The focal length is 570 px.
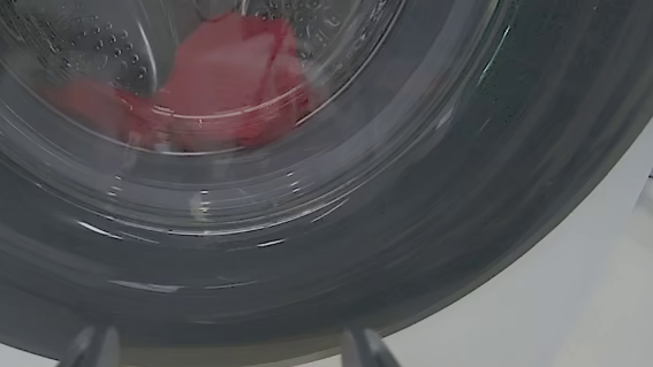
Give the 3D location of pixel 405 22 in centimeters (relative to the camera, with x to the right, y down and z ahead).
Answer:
(4.4, -9.0, 34.5)

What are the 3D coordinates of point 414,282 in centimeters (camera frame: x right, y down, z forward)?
(5.0, 5.8, 32.9)

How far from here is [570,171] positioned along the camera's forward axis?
0.317 metres

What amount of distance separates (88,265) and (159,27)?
160mm

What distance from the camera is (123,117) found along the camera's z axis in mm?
372

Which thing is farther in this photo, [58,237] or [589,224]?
[589,224]

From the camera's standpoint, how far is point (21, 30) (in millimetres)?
318

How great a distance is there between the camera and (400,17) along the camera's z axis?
34.8 cm

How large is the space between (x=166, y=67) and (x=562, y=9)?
0.229 metres

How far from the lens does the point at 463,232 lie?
0.326 meters

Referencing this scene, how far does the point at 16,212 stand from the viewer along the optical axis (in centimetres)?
28.0

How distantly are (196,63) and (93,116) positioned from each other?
3.04 inches

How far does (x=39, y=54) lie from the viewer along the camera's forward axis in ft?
1.093

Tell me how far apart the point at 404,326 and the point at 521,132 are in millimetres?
128

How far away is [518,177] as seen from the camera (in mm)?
318

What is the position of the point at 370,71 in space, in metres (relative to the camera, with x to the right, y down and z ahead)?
(0.026, -0.067, 0.364)

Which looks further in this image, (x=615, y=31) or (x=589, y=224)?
(x=589, y=224)

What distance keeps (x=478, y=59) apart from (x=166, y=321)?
223mm

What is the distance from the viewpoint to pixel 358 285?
325mm

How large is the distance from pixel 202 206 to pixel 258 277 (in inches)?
2.28
